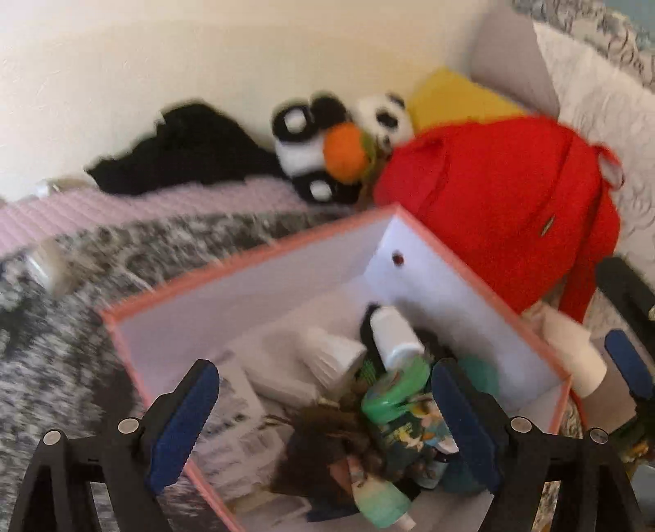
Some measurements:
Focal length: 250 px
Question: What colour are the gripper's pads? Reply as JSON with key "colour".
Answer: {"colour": "blue"}

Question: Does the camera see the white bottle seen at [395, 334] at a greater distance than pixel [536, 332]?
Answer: No.

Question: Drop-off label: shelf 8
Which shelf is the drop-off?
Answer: The drop-off is shelf 8.

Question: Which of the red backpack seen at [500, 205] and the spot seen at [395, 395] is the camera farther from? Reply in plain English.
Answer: Of the red backpack seen at [500, 205] and the spot seen at [395, 395], the one sitting further away is the red backpack.

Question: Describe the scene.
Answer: Dark gripper jaws with blue pads reach over an open box holding a jumble of small items, including white and green containers. The box rests on a black, white and grey patterned fabric. Behind it are panda plush toys, a fuzzy bag, a dark crumpled cloth and some cushions.

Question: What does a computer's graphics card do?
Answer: It processes and renders images for display on a screen.

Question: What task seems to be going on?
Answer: Sorting or tidying items in a box

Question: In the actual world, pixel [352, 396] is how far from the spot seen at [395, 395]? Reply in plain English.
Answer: The estimated distance from the spot seen at [395, 395] to pixel [352, 396] is 6.5 cm.

